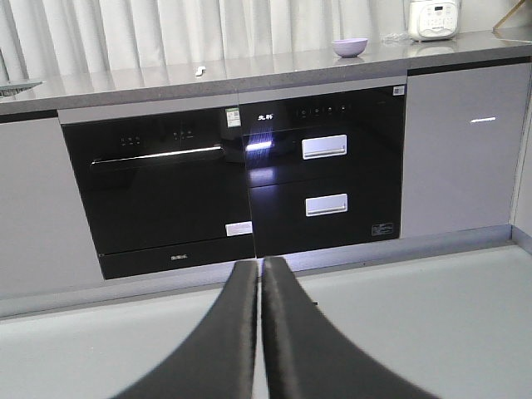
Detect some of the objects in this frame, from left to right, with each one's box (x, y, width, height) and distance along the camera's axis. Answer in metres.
- black dishwasher: [62, 107, 192, 171], 1.470 m
- small white object: [225, 221, 28, 16], 1.572 m
- small white object: [225, 107, 16, 21], 1.406 m
- black oven: [240, 86, 165, 171], 1.523 m
- small white object: [302, 135, 45, 25], 1.483 m
- small white object: [305, 194, 42, 23], 1.583 m
- purple bowl: [332, 38, 36, 19], 1.494 m
- small white object: [392, 85, 13, 11], 1.434 m
- white kitchen appliance: [408, 0, 53, 41], 1.710 m

